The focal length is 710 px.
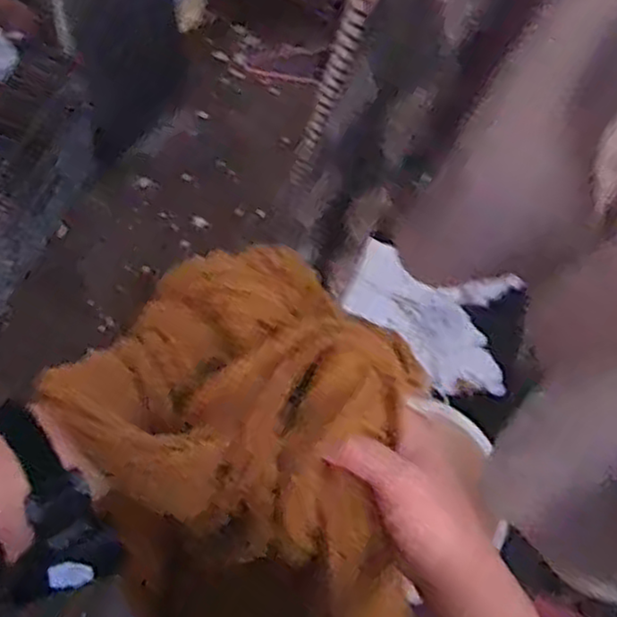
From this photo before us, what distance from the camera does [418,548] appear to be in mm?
428

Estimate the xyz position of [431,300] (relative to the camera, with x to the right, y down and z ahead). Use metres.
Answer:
(0.259, -0.026, 1.628)

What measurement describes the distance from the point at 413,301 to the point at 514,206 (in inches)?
35.75

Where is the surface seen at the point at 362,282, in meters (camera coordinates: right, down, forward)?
(0.115, -0.064, 1.649)

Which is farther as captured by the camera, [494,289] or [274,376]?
[494,289]

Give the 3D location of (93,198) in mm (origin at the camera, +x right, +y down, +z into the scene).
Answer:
(-528, -268, 1687)

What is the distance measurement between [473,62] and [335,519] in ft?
1.574

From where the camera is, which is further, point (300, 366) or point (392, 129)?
point (392, 129)

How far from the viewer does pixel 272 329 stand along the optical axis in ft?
1.373

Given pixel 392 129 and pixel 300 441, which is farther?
pixel 392 129

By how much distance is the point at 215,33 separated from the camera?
1.998 metres

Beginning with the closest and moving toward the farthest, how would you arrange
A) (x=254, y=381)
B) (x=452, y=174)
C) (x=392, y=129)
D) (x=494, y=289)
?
(x=254, y=381) → (x=452, y=174) → (x=392, y=129) → (x=494, y=289)

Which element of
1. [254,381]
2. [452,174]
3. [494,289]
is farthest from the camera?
[494,289]

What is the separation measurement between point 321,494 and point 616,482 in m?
0.325

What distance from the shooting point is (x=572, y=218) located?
27.55 inches

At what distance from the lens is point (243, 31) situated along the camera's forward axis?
206.4cm

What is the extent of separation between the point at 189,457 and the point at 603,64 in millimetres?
412

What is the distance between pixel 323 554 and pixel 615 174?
0.352 meters

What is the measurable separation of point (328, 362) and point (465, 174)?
0.379 m

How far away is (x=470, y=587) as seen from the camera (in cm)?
42.0

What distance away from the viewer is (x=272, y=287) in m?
0.422

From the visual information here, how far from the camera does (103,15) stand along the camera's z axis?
4.783 feet

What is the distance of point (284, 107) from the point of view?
1894 millimetres
